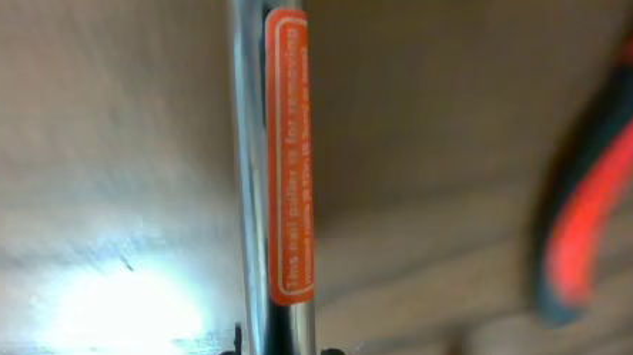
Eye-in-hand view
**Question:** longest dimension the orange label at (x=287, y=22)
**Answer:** about 0.041 metres

